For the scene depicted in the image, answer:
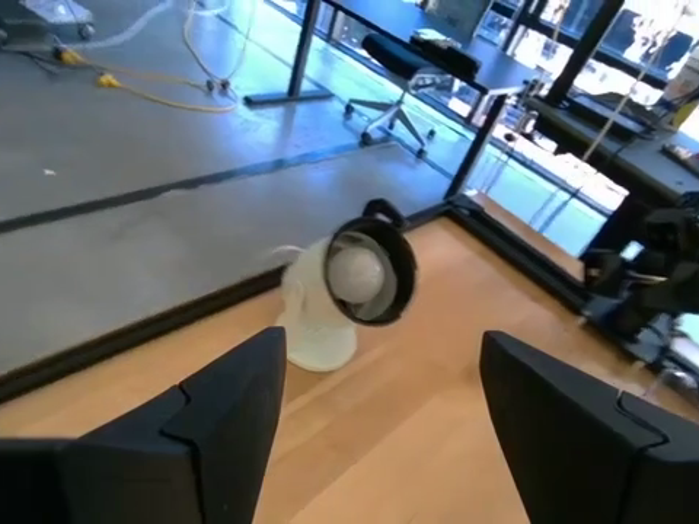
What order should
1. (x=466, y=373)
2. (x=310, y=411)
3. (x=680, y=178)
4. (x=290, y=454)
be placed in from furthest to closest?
(x=680, y=178) > (x=466, y=373) > (x=310, y=411) > (x=290, y=454)

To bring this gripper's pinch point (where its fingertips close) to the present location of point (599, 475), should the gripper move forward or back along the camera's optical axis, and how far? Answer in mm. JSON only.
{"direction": "back", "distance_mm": 44}

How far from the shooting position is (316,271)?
49.7 centimetres

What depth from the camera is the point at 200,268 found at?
5.877ft

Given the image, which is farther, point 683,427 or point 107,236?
point 107,236

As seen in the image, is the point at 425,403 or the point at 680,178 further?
the point at 680,178

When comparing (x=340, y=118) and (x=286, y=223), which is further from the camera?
(x=340, y=118)

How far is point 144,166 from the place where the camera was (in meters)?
2.171

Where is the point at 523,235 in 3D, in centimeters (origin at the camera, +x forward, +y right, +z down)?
(96.0, 35.1, -5.4)

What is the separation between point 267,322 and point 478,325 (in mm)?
326

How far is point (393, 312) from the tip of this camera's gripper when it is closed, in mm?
381

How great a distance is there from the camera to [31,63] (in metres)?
2.542

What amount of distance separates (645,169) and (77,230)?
1.815 meters

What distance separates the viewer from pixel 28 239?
5.357 ft

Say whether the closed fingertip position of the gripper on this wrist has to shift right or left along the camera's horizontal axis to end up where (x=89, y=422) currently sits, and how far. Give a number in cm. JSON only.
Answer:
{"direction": "left", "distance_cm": 25.3}

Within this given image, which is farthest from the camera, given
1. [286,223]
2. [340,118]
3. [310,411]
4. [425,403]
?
[340,118]

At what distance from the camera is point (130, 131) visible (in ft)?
7.707

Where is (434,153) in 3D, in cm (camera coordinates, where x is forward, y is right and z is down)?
(323.8, 57.8, -74.0)

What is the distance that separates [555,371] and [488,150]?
2.809m

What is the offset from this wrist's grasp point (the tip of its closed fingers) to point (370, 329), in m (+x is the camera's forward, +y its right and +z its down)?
(0.532, 0.021, 0.072)

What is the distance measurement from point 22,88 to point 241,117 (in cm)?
111.9

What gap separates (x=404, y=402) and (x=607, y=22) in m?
1.061

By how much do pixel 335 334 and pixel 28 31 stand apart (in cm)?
311.7

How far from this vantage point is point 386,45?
9.242 feet

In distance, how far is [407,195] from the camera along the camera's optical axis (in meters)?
2.728

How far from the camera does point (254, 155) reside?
255.9 centimetres

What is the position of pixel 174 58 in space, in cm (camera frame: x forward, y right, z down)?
(313.2, -118.0, -136.4)
